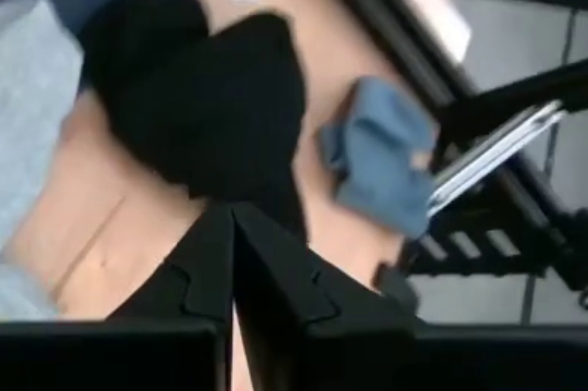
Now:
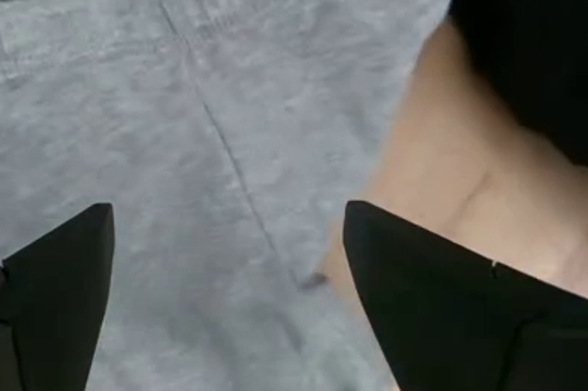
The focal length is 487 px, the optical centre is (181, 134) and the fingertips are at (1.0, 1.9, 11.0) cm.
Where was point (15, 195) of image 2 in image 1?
out of view
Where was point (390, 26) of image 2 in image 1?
[42, 109]
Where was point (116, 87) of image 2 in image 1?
out of view
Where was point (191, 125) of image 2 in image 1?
out of view
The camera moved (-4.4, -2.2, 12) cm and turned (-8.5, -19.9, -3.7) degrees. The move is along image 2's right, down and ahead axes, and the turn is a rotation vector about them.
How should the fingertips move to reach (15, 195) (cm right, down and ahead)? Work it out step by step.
Match in image 1: out of view, so can't triangulate
Estimated depth ≈ 12.7 cm
Right of the camera = (x - centre x) * depth / focal length = (15 - 181) * 12.7 / 487 = -4.3 cm
Down from the camera = (y - centre y) * depth / focal length = (195 - 134) * 12.7 / 487 = 1.6 cm
From the fingertips = (right, down, depth) - fingertips = (-4.3, 1.6, 12.7) - (1.0, 1.9, 11.0) = (-5.3, -0.3, 1.7) cm
Between the fingers? no
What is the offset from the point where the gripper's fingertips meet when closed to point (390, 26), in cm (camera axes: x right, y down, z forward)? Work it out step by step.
Match in image 1: (42, 109)
Lens distortion: small
Corrected for the turn = (42, 109) rotated by (8.5, 19.9, 3.7) degrees = (218, 34)
Parallax in x = 218 - 390 = -172 px
Pixels from centre = 218 - 181 = 37 px
Depth = (focal length * move right - pixels from centre * move ahead) / parallax = (487 * (-4.4) - 37 * 12) / (-172) = (-2142.8 - 444) / (-172) = -2586.8 / (-172) = 15.0 cm
Right of the camera = (x - centre x) * depth / focal length = (390 - 181) * 15.0 / 487 = 6.4 cm
Down from the camera = (y - centre y) * depth / focal length = (26 - 134) * 15.0 / 487 = -3.3 cm
From the fingertips = (right, down, depth) - fingertips = (6.4, -3.3, 15.0) - (1.0, 1.9, 11.0) = (5.4, -5.2, 4.0) cm
Between the fingers? no
